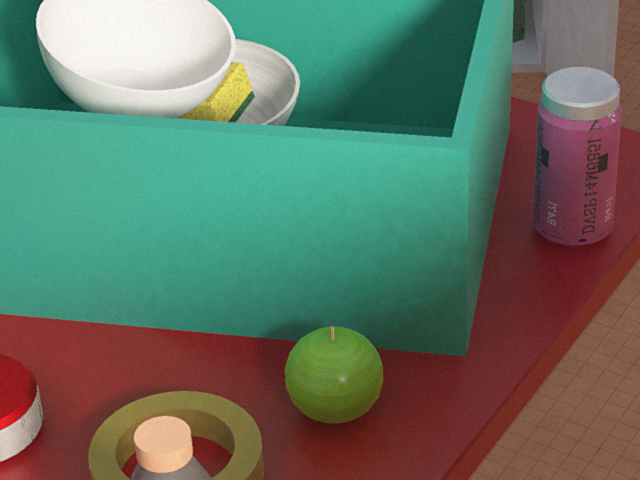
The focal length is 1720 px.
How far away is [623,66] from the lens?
2.800m

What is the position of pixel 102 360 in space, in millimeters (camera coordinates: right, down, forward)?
(-152, 84, 1201)

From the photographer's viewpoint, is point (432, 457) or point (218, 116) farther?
point (218, 116)

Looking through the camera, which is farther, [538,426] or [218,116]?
[538,426]

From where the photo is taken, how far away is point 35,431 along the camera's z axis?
3.708 feet

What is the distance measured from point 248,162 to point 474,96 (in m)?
0.157

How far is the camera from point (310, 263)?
3.831ft

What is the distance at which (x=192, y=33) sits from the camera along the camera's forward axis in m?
1.297

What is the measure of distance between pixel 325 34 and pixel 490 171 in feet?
0.688

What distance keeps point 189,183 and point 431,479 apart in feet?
0.832

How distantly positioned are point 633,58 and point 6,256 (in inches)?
70.54

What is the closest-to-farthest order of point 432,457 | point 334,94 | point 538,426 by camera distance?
point 432,457 → point 334,94 → point 538,426

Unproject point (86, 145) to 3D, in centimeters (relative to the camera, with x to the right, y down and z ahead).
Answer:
(-15.6, -6.3, 114.5)

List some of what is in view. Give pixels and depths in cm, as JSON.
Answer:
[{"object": "jar", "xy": [577, 156], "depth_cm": 123.4}]

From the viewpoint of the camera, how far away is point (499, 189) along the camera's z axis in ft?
4.442

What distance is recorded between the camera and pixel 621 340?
2232 millimetres

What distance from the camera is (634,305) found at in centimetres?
229.0

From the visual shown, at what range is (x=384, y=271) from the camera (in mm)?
1160
